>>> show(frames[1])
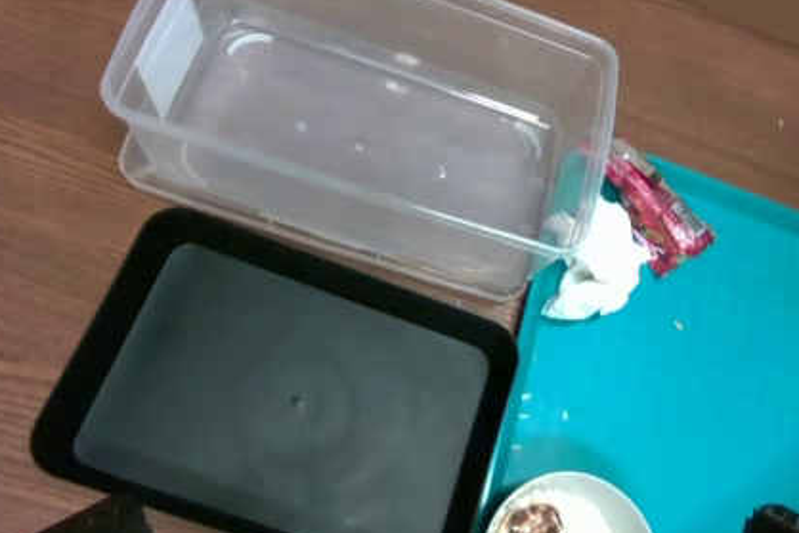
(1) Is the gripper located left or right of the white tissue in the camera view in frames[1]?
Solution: left
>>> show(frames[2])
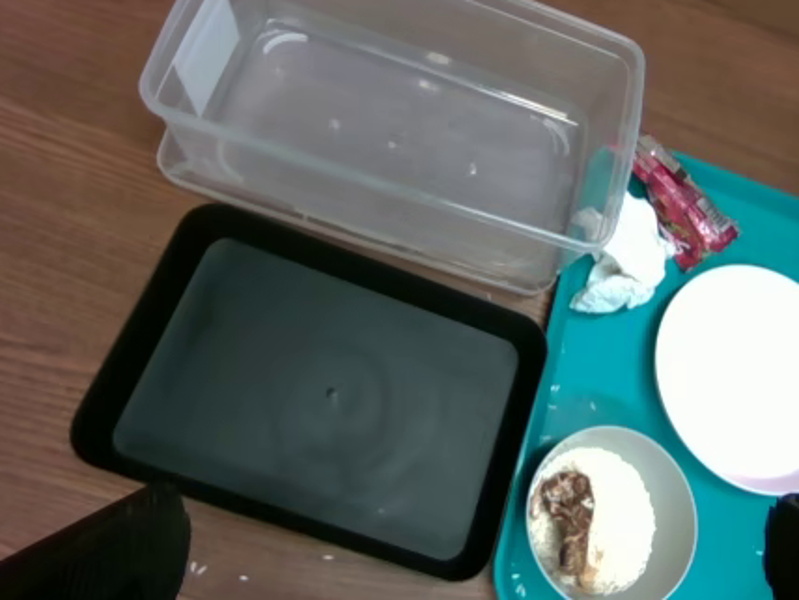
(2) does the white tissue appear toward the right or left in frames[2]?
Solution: right
